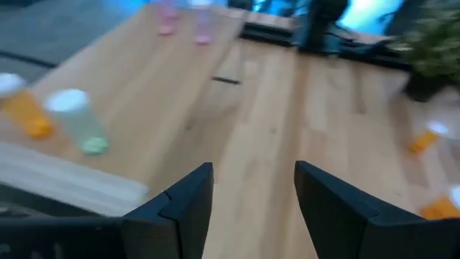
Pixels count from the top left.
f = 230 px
What distance lies between the orange bottle at [21, 106] and the tips of the gripper?
(1) 149 mm (2) 329 mm (3) 489 mm (4) 221 mm
4
